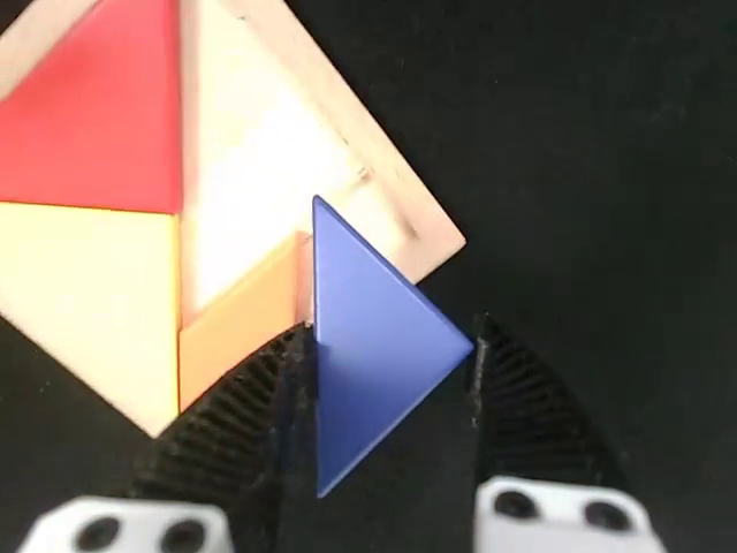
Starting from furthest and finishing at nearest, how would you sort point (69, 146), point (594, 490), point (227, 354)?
point (227, 354), point (69, 146), point (594, 490)

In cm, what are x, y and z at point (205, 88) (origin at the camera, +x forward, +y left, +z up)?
(14.4, 4.3, 4.9)

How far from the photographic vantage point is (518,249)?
17.1 cm

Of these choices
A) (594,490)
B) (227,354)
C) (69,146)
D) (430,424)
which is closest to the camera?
(594,490)

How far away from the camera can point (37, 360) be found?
0.556ft

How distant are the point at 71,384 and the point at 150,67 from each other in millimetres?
106

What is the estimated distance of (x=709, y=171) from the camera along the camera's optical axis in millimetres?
166

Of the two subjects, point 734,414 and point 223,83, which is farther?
point 734,414

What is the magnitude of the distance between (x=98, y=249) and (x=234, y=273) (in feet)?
0.130

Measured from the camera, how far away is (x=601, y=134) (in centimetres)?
16.0

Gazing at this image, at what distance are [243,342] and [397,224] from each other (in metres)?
0.061

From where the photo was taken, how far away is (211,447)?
0.296ft

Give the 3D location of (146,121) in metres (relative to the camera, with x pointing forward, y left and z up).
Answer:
(0.142, 0.058, 0.040)

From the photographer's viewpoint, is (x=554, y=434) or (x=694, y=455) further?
(x=694, y=455)

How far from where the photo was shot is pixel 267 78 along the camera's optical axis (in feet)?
0.474

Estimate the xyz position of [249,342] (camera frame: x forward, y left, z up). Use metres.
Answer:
(0.166, 0.036, -0.024)

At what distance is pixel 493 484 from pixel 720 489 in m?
0.191

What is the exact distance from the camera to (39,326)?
16.3 centimetres

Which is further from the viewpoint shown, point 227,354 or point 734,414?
point 734,414

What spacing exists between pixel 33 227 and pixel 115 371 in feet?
0.167

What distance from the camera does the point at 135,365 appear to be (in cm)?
16.9

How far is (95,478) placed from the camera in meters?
0.187
